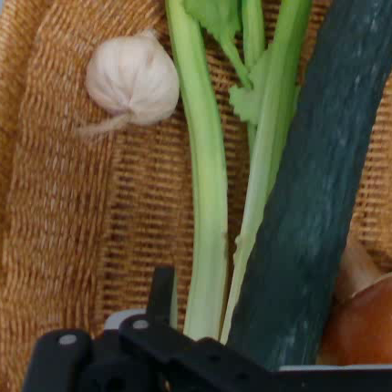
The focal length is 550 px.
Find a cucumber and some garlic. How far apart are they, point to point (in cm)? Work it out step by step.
Cucumber: pixel (324, 181), depth ~ 22.5 cm
Garlic: pixel (131, 81), depth ~ 27.5 cm
Offset across the image ~ 10.1 cm
Depth offset = 27.5 - 22.5 = 5.0 cm
Straight-line distance = sqrt(offset across the image**2 + depth offset**2) = sqrt(10.1**2 + 5.0**2) = 11.3 cm
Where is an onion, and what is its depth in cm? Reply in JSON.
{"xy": [384, 324], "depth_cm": 21.3}
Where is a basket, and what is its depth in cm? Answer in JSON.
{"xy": [14, 229], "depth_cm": 28.1}
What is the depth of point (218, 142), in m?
0.29
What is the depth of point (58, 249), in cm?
29.6
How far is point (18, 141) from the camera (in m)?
0.28
